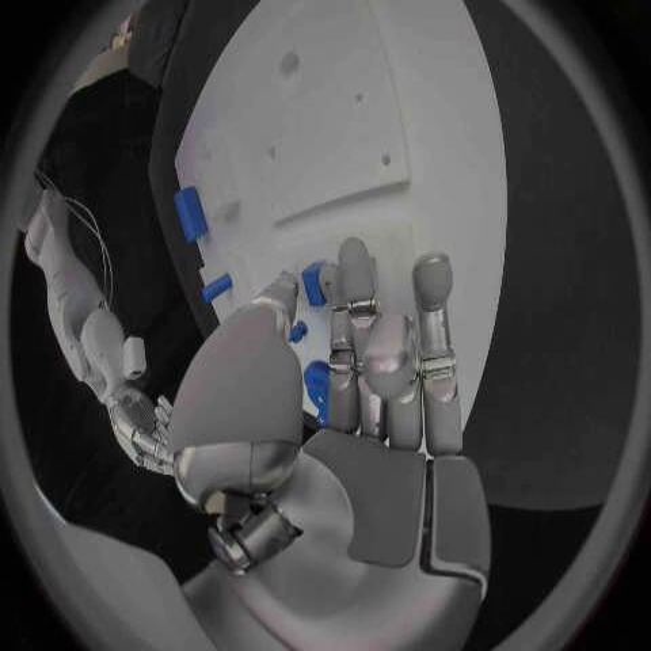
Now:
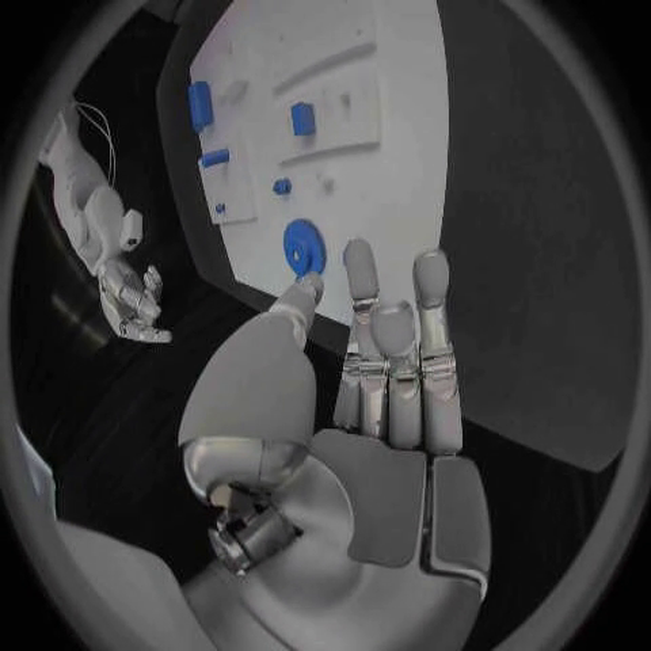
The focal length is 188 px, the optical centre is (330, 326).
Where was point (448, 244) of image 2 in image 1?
[483, 400]
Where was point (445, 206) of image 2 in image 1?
[484, 372]
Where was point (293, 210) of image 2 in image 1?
[313, 351]
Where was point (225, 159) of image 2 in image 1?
[227, 286]
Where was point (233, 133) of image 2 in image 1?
[233, 259]
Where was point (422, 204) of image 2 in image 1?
[460, 373]
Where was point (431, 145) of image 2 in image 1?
[477, 319]
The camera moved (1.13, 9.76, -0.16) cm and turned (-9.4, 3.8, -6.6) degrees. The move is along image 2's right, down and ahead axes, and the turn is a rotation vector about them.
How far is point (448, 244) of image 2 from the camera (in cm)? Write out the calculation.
Match in image 1: (483, 400)
Lens distortion: too large to triangulate
Depth by eye ≈ 13.6 cm
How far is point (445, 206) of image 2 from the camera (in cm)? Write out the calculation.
Match in image 1: (484, 372)
Lens distortion: too large to triangulate
Depth by eye ≈ 12.3 cm
